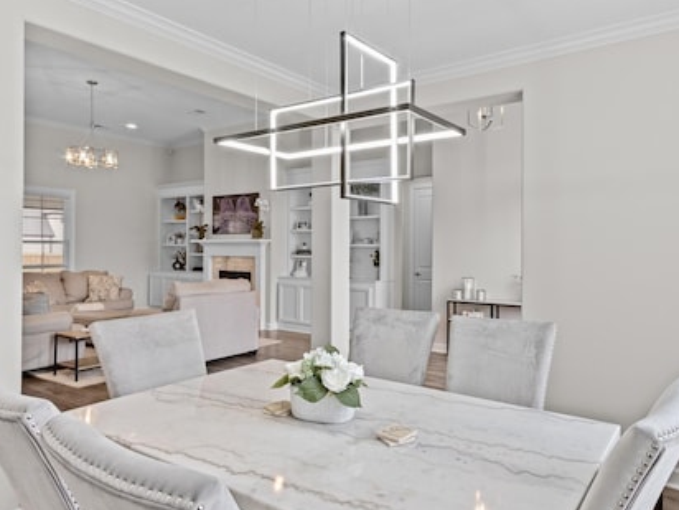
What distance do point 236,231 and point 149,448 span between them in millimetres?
6593

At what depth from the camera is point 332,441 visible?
1594 mm

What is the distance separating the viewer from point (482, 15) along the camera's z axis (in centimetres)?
282

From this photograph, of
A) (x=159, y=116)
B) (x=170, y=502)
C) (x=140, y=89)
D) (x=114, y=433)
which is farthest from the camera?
(x=159, y=116)

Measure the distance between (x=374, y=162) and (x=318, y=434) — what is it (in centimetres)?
566

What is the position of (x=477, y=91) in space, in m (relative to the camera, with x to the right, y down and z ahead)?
(0.92, -1.09, 3.47)

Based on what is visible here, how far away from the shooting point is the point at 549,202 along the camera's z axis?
10.4 ft

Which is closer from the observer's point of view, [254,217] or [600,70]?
[600,70]

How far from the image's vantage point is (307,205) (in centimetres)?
807

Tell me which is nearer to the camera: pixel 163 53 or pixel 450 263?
pixel 163 53

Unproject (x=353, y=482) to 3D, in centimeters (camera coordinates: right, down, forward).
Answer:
(4, 56, 130)

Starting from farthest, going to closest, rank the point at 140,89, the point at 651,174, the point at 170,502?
the point at 140,89 > the point at 651,174 > the point at 170,502

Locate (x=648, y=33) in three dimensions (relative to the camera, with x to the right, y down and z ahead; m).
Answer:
(1.72, -1.23, 2.79)

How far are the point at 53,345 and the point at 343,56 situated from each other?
4969 millimetres

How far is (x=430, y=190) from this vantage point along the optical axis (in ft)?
22.2

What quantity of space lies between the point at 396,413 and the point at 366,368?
825 mm

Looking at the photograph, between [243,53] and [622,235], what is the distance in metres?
2.60

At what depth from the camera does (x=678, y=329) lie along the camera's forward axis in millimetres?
2698

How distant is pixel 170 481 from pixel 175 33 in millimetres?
2935

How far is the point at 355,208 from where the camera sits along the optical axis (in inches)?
294

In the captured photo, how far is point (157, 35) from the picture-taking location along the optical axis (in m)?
3.11

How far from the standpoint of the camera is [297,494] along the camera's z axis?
1.26 meters

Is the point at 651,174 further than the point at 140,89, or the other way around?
the point at 140,89
